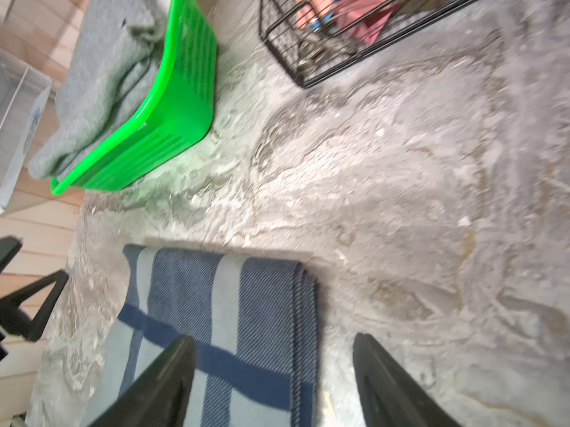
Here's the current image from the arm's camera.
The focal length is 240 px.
**Question:** What is the depth value of pixel (360, 191)? Roughly is fine.
**Answer:** About 0.20m.

**Question:** What is the depth separation between pixel (495, 123) and pixel (14, 95), the farther of the two? Roughly is fine.
**Answer:** About 0.40m.

**Question:** Given pixel (212, 91) and pixel (152, 387), return the one closer to the camera.
**Answer:** Pixel (152, 387).

**Question:** Which is the closer of the two, pixel (320, 50) or pixel (514, 414)?
**Answer:** Pixel (514, 414).

**Question:** Please estimate how far pixel (360, 191) lies from pixel (212, 91). Roughly is fine.
**Answer:** About 0.28m.

**Question:** need distance pixel (514, 414) to pixel (152, 387)
Roughly is fine.
**Answer:** About 0.17m.

**Question:** Please compute the straight-line distance between pixel (14, 95) and pixel (320, 50). Roughly is fine.
**Answer:** About 0.78m.

